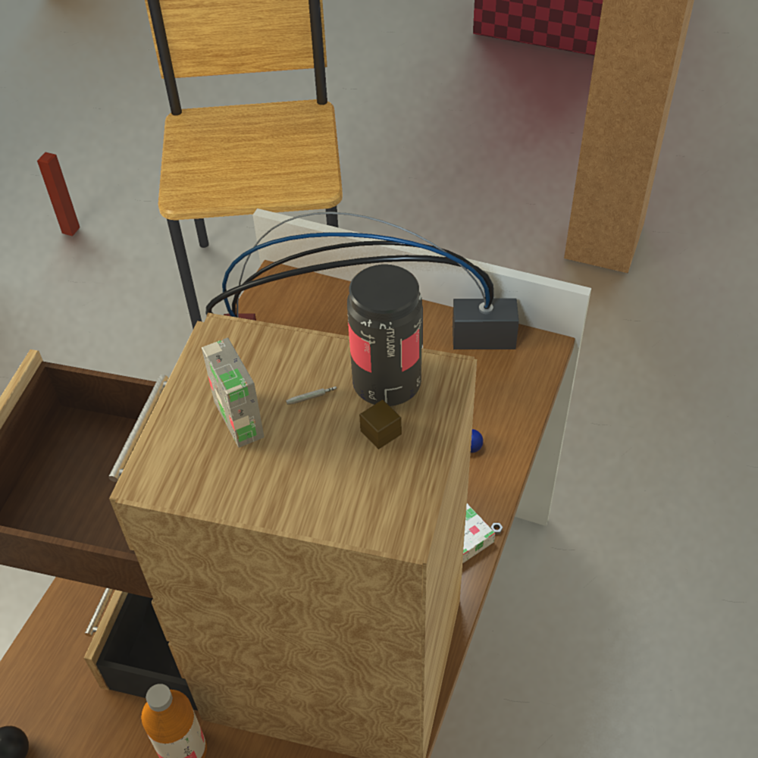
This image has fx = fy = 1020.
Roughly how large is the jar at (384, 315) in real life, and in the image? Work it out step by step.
Physical size ≈ 14.5 cm
Opposite edges: (384, 264), (384, 400)
Size in pixels = 400 - 264 = 136 px
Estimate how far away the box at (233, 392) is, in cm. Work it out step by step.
Physical size ≈ 10.9 cm
Opposite edges: (214, 343), (253, 441)
Size in pixels = sqrt((253 - 214)^2 + (441 - 343)^2) = 105 px
Distance from the camera = focal length * physical size / size in pixels = 1020 * 10.9 / 105 = 105.9 cm
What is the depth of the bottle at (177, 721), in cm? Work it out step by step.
Physical size ≈ 6.1 cm
Opposite edges: (148, 734), (195, 714)
Size in pixels = sqrt((195 - 148)^2 + (734 - 714)^2) = 51 px
Distance from the camera = focal length * physical size / size in pixels = 1020 * 6.1 / 51 = 122.0 cm
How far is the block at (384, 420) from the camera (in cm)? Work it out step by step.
Physical size ≈ 4.0 cm
Opposite edges: (364, 434), (397, 413)
Size in pixels = sqrt((397 - 364)^2 + (434 - 413)^2) = 39 px
Distance from the camera = focal length * physical size / size in pixels = 1020 * 4.0 / 39 = 104.6 cm
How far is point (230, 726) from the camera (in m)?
1.41
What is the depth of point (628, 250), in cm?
282.1
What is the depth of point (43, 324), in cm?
281.4
